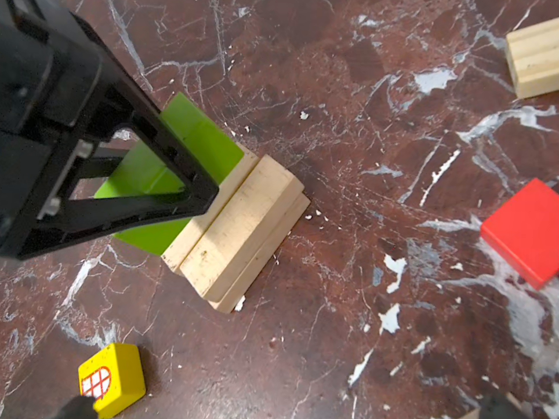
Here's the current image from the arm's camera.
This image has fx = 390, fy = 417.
Q1. Moving the red cube at (536, 230) the least distance sideways to touch a side border, which border, right or left, would it touch? Return JSON.
A1. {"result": "right"}

Q2. If the photo were cut vertically halfway between the yellow cube at (111, 375) and the red cube at (536, 230), would the yellow cube at (111, 375) be on the right or left piece? Return JSON.
A2. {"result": "left"}

Q3. If a horizontal line swept up the image from its bottom edge, which would it touch first, the yellow cube at (111, 375) or the red cube at (536, 230)? Return JSON.
A3. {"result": "the yellow cube"}

